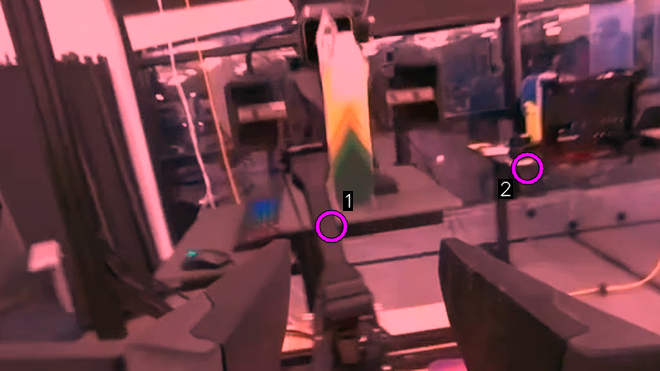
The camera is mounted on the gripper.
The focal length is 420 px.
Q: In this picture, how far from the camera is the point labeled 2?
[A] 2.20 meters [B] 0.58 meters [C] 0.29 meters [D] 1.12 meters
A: A
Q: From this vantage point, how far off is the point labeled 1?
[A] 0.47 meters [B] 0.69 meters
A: B
